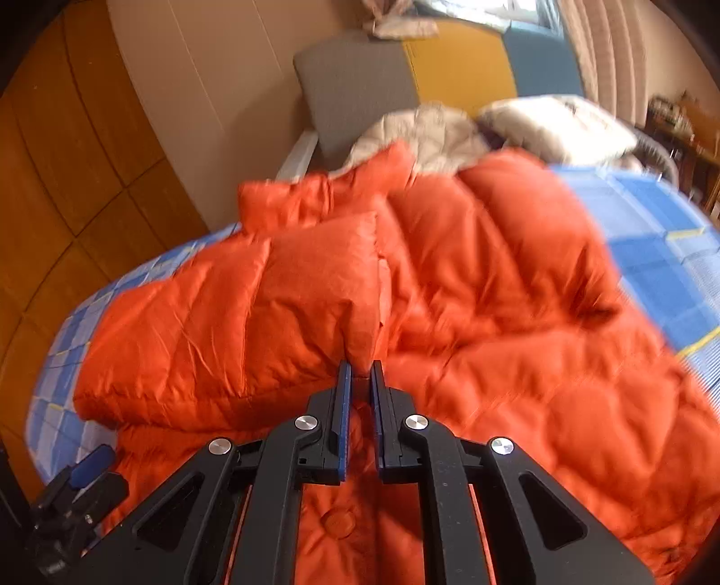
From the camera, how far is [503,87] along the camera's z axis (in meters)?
0.650

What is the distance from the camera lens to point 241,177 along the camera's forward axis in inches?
49.70

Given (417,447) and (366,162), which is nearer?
(417,447)

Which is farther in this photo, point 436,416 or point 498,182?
point 498,182

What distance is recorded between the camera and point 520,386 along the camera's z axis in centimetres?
12.8

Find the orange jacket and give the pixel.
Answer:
(314, 288)

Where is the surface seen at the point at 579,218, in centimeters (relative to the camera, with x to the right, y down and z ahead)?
(17.1, -6.5, 16.0)

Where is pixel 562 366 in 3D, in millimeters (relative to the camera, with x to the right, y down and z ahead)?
(115, 37, 125)

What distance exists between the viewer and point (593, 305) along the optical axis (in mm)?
143

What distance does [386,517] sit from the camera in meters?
0.107

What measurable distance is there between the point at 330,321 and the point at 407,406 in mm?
51

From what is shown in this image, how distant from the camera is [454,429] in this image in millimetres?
126

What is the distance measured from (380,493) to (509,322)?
0.129 metres

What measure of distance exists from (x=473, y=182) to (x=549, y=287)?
0.114 meters

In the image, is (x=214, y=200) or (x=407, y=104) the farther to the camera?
(x=214, y=200)

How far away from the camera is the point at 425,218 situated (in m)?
0.210

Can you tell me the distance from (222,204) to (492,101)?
1439mm

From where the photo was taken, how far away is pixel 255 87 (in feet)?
2.979
